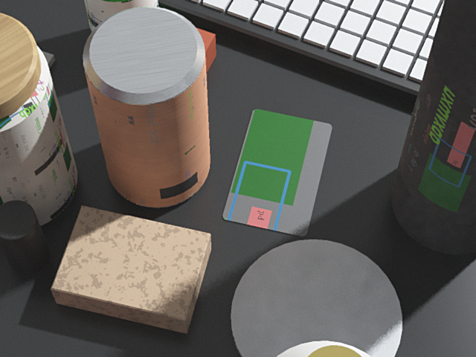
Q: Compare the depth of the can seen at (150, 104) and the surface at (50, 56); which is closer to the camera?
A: the can seen at (150, 104)
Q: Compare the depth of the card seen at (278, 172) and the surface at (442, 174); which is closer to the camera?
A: the surface at (442, 174)
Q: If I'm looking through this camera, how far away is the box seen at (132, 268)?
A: around 57 centimetres
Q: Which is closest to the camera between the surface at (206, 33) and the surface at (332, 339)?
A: the surface at (332, 339)
